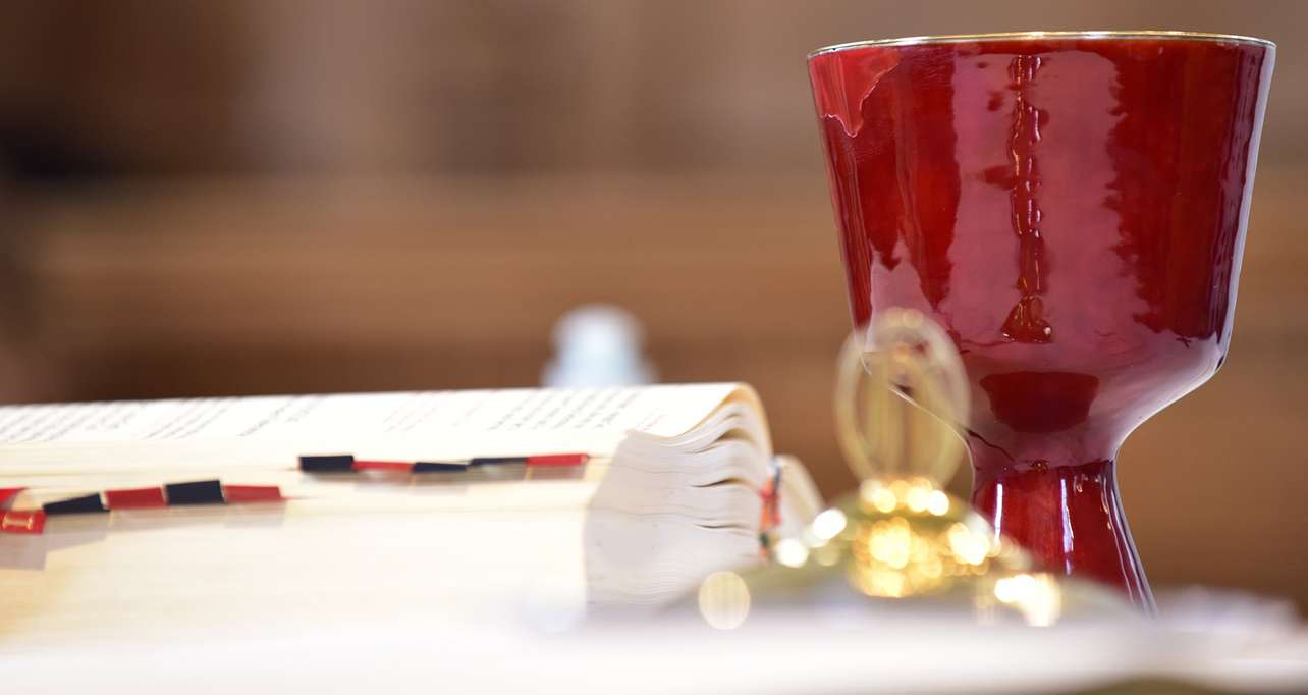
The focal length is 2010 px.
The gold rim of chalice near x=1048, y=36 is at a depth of 0.477 m.
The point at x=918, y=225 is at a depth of 0.502 m.
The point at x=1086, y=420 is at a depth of 0.515 m.
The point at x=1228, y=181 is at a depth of 0.500 m.
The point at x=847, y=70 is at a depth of 0.502 m.
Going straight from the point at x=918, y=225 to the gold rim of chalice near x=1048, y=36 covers 0.057 m.
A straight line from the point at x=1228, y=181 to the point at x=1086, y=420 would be 0.070 m long.
